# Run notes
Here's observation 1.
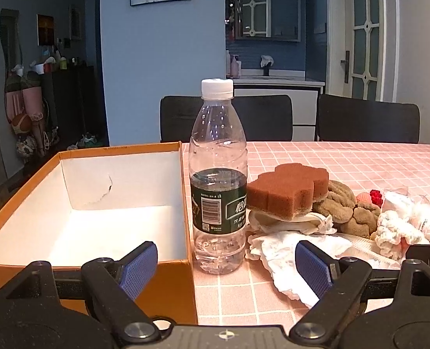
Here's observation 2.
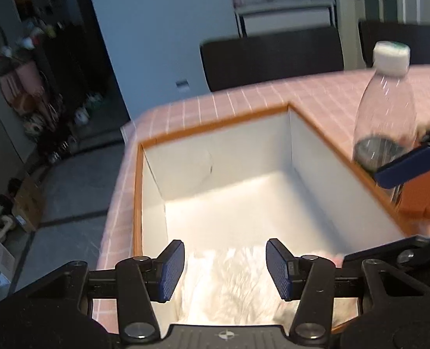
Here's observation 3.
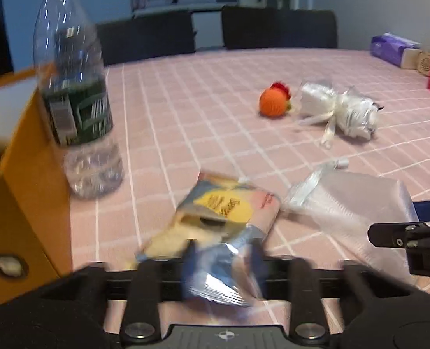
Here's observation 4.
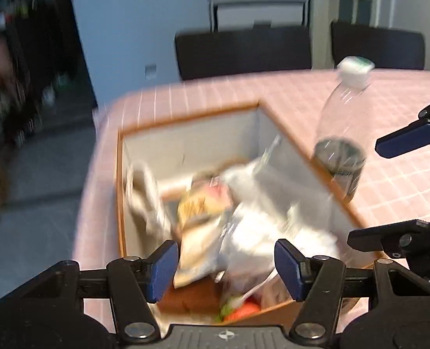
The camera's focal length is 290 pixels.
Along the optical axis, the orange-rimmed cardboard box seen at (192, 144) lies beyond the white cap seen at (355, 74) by 7.6 in.
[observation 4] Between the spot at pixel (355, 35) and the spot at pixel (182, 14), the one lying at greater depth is the spot at pixel (182, 14).
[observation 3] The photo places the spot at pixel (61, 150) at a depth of 9.7 in.
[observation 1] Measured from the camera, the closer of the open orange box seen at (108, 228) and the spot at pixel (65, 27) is the open orange box seen at (108, 228).
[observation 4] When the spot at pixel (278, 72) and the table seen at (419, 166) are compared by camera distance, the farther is the spot at pixel (278, 72).
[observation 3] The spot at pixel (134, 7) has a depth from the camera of 80.6 in.
